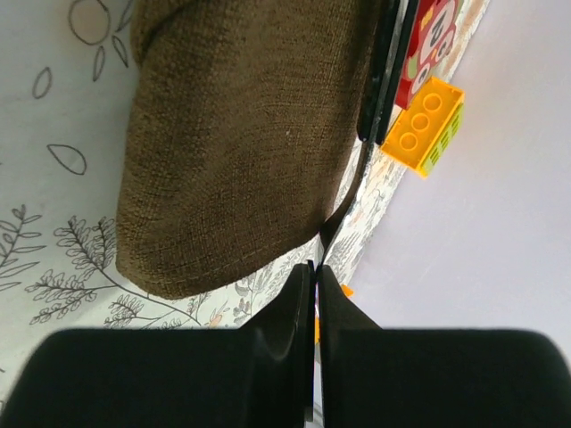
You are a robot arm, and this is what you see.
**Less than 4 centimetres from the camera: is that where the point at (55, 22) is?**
No

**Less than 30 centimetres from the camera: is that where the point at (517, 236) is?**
No

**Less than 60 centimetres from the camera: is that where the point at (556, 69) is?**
Yes

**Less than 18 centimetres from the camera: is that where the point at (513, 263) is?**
No

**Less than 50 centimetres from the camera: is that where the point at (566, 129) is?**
Yes

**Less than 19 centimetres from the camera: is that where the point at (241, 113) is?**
Yes

